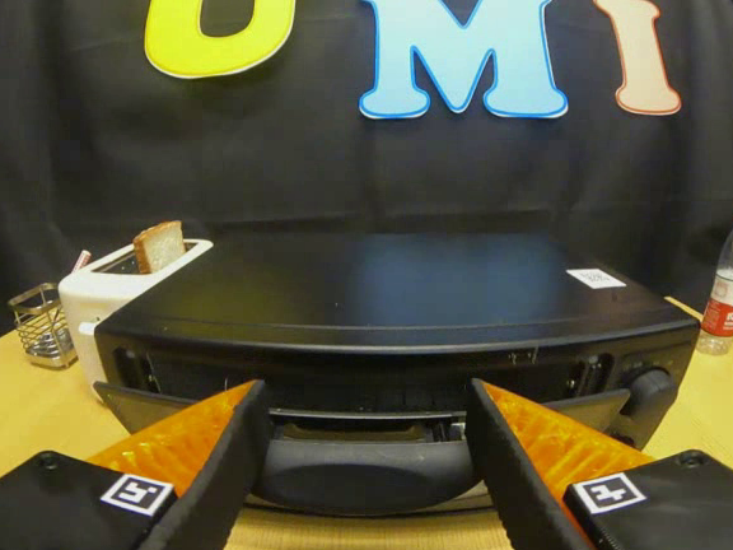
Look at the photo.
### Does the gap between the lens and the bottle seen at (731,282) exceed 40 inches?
no

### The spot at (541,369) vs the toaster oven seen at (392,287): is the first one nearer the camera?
yes

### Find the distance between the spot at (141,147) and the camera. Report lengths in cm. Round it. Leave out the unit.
61

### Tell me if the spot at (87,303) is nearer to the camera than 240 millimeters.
no

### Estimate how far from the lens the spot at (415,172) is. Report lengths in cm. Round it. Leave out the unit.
64

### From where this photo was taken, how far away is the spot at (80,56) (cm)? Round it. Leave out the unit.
54

